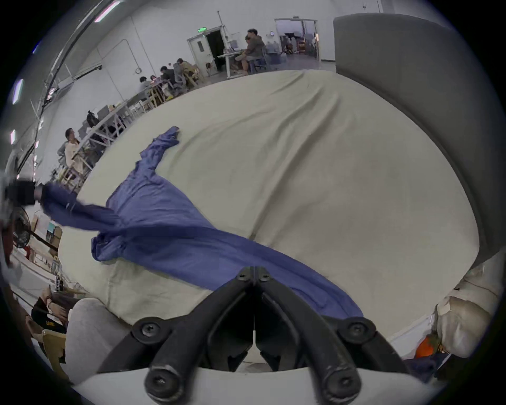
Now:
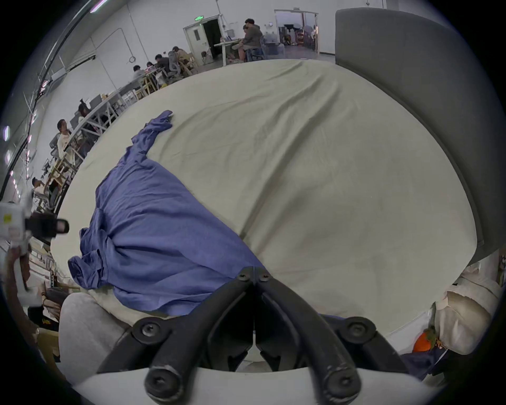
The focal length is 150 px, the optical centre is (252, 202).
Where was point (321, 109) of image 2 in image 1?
[322, 123]
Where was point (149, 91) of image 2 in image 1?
[156, 102]
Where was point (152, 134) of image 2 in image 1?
[160, 150]
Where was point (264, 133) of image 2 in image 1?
[267, 150]
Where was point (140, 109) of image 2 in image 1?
[148, 123]
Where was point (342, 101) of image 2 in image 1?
[342, 112]
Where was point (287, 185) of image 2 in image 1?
[287, 201]
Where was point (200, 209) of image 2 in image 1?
[208, 224]
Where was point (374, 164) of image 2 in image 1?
[373, 176]
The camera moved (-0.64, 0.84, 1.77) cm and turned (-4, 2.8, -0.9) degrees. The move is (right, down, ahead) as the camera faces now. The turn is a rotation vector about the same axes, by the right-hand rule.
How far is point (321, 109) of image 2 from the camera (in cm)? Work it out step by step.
Same point in image 1: (322, 123)
Lens distortion: too large to triangulate
Estimated depth ≈ 30.8 cm
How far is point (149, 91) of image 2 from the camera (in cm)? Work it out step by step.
Same point in image 1: (156, 102)
Lens distortion: too large to triangulate
Estimated depth ≈ 301.2 cm
